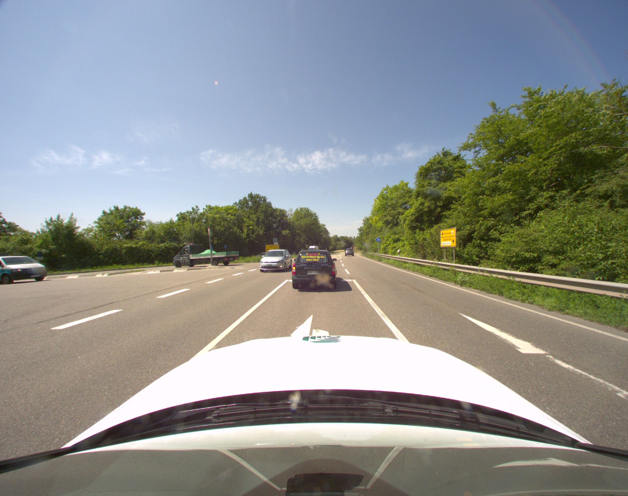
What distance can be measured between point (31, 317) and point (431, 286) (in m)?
11.6

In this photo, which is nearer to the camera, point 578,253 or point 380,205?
point 578,253

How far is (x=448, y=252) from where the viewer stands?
15310 mm

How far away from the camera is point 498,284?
734 cm

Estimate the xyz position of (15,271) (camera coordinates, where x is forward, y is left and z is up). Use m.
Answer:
(16.16, 20.83, -1.67)

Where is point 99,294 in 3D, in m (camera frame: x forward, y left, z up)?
(8.47, 7.90, -1.69)

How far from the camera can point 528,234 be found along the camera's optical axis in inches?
337

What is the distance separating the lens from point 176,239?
1443 inches

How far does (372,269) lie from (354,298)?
9.65 meters

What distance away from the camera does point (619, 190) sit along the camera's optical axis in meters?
6.51

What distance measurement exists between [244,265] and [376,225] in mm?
28539

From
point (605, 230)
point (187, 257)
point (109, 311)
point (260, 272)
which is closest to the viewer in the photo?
point (109, 311)

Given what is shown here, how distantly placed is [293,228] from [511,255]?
6455cm

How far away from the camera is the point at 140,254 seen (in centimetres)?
3337

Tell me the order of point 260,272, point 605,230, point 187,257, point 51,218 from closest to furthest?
point 605,230, point 260,272, point 187,257, point 51,218

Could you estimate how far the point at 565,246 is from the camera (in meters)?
7.47

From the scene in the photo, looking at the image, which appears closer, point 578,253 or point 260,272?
point 578,253

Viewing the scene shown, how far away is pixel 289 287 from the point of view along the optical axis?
912 cm

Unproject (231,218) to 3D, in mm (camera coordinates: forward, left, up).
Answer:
(46582, 17169, 5573)

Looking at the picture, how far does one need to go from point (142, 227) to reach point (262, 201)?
25.7 metres

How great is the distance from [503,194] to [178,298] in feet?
42.7

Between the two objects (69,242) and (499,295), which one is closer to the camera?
(499,295)

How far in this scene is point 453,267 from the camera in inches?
401
